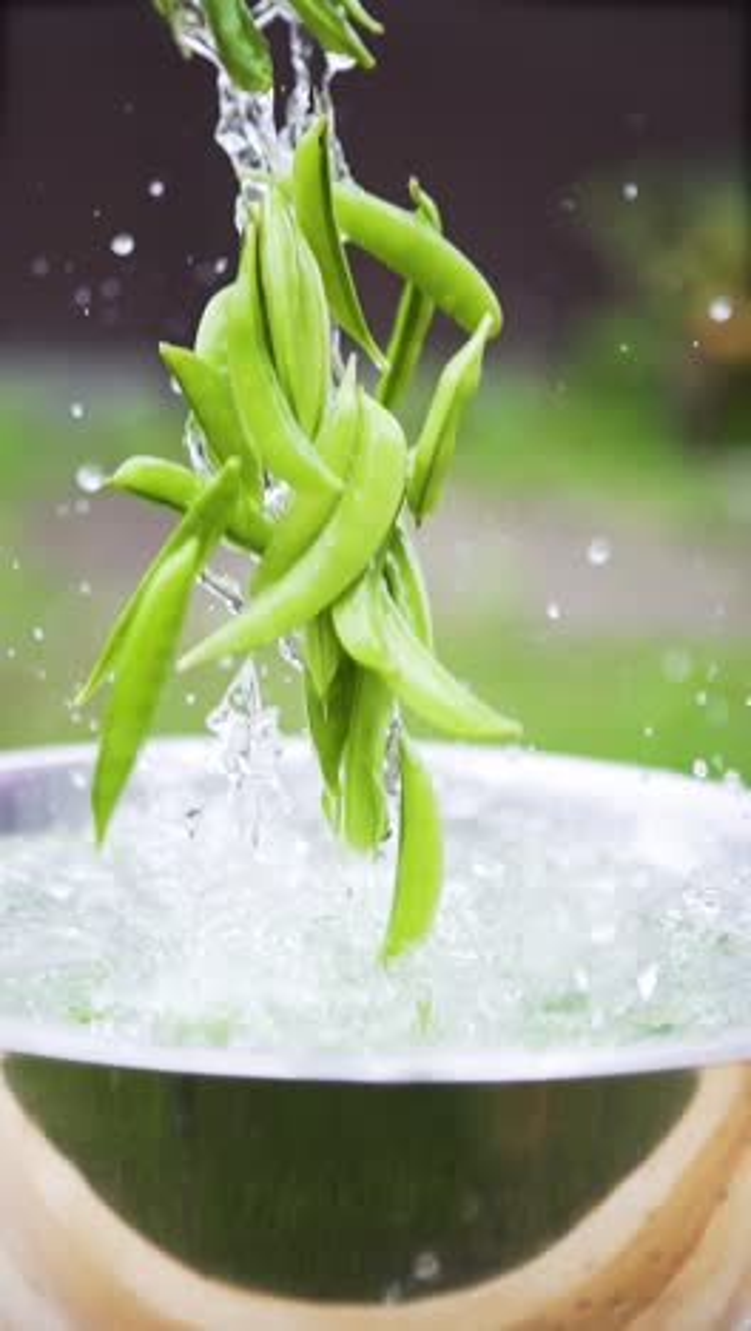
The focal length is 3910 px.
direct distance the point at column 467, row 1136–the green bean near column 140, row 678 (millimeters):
127
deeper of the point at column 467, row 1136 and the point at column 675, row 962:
point at column 675, row 962
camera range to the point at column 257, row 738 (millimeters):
1005
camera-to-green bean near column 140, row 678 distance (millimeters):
868
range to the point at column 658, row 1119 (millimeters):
841
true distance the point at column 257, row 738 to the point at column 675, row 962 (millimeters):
127
